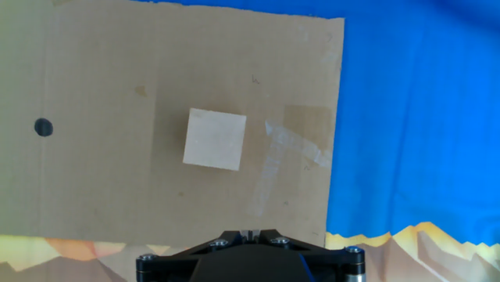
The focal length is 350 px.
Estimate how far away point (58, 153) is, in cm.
42.3
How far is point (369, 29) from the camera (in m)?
0.43
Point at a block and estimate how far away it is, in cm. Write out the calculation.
Location: (216, 128)
Endpoints: (187, 135), (242, 143)
Size in pixels = sqrt((242 - 187)**2 + (143 - 135)**2) = 56 px
Actual size ~ 5.8 cm
Depth = focal length * actual size / size in pixels = 350 * 5.8 / 56 = 36.2 cm
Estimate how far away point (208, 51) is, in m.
0.42
